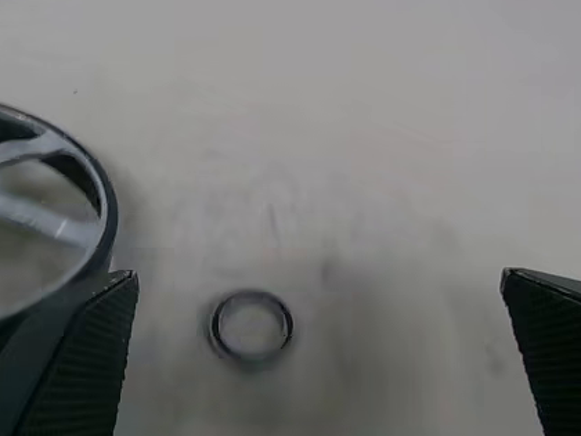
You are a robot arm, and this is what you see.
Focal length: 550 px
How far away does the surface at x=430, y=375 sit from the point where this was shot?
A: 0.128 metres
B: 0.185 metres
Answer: A
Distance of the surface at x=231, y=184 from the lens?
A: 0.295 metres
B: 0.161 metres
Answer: B
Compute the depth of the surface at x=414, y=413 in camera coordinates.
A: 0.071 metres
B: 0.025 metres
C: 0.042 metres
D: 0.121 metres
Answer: D
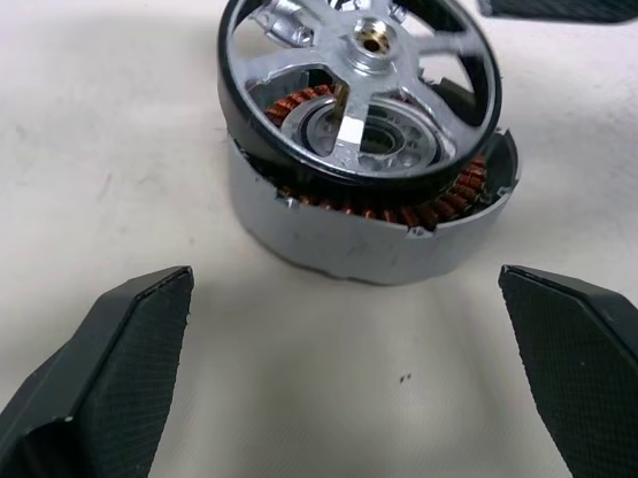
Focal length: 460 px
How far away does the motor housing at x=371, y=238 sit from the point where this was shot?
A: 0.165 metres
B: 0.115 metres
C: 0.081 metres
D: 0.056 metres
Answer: B
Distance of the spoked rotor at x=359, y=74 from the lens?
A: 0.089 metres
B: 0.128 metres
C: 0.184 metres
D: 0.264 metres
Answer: B
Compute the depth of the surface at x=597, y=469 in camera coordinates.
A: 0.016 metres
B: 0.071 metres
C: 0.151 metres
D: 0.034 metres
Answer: B
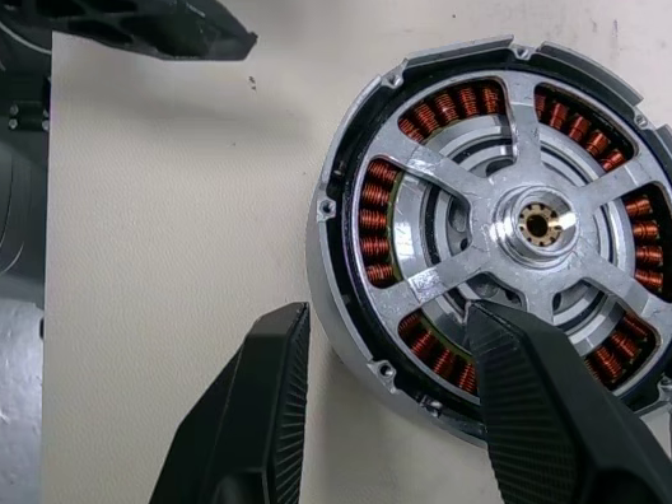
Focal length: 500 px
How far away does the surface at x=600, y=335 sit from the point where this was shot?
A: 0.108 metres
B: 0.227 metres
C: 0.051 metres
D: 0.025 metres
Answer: A
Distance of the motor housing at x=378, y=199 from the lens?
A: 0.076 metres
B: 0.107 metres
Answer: B
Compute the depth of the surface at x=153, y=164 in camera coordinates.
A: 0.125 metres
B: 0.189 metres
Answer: A
